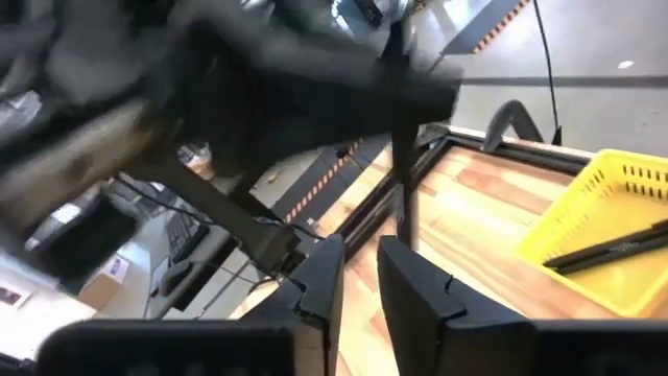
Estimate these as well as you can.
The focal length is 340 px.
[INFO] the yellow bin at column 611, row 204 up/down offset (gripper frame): Down: 89 millimeters
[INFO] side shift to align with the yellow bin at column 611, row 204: Right: 301 millimeters
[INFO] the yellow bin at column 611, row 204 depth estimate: 372 millimeters
